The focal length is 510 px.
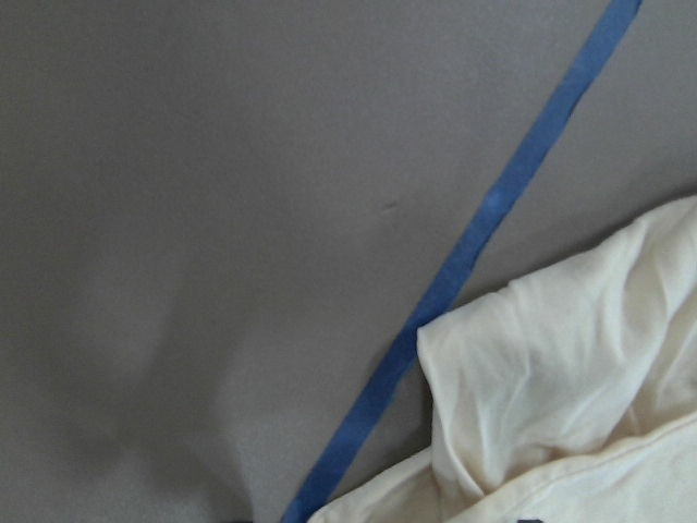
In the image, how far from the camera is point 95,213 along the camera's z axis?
0.119 m

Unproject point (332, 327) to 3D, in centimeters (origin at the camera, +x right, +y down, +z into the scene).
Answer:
(-0.5, 1.7, 13.9)

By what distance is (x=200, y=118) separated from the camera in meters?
0.123

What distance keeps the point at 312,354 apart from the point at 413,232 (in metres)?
0.044

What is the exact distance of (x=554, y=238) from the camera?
157mm

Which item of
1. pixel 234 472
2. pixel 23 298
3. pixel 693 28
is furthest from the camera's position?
pixel 693 28

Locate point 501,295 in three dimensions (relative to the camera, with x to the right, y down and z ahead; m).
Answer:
(0.044, 0.009, 0.145)

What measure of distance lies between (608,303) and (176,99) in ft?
0.440

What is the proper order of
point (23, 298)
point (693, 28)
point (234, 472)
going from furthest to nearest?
point (693, 28)
point (234, 472)
point (23, 298)

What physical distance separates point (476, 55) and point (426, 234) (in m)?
0.052

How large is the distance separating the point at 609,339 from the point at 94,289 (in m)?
0.147

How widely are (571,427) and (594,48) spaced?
0.385 ft

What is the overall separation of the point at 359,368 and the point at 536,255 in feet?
0.211

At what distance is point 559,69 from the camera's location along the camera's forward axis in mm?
149

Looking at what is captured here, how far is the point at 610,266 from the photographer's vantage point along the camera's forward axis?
0.151 m

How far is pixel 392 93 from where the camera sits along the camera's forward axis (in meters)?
0.136

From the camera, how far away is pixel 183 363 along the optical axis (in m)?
0.130

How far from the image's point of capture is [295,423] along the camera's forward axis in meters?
0.141

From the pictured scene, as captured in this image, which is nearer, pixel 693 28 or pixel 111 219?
pixel 111 219

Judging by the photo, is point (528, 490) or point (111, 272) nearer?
point (111, 272)

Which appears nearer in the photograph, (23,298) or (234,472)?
(23,298)

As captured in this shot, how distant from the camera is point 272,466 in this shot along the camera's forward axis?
141 millimetres

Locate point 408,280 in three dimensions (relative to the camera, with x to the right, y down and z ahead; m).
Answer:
(0.017, 0.005, 0.144)
